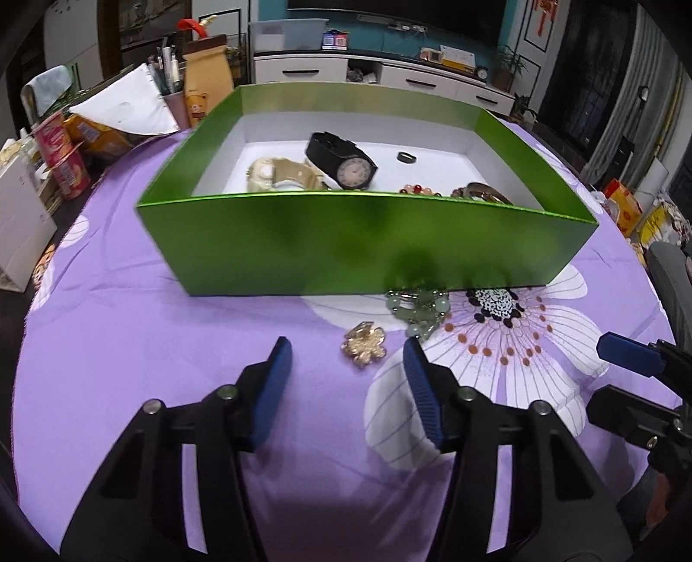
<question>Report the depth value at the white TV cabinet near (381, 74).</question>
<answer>Estimated at 140.5cm.</answer>
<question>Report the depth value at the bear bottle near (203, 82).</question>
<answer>Estimated at 23.9cm.</answer>
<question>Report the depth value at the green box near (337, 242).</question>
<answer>Estimated at 12.0cm.</answer>
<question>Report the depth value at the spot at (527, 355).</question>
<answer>Estimated at 14.0cm.</answer>
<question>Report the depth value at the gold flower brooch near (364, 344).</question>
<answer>Estimated at 12.8cm.</answer>
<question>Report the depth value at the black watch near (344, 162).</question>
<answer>Estimated at 19.4cm.</answer>
